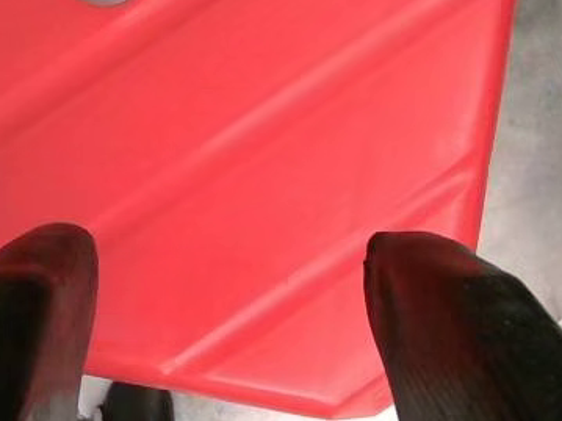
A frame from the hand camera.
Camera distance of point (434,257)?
88 mm
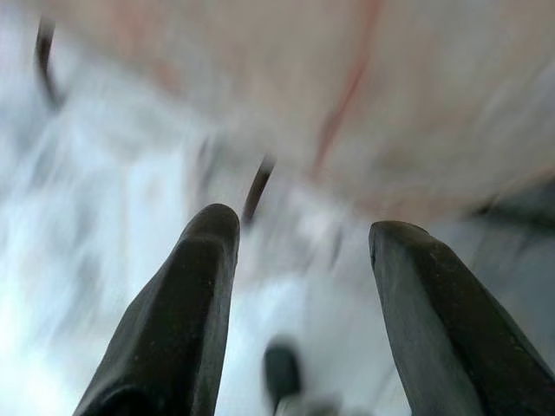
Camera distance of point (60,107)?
789 mm
